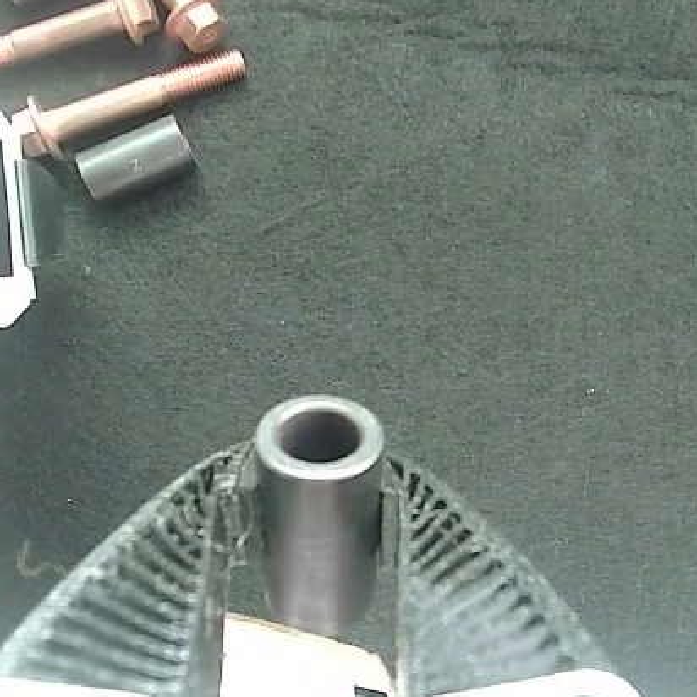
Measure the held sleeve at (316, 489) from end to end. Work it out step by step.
Actual span ~ 4.2 cm
Opposite edges: (311, 631), (320, 396)
Span in the image = sqrt((320 - 311)**2 + (631 - 396)**2) = 235 px
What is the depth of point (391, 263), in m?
0.264
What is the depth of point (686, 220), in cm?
27.0
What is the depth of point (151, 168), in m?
0.252
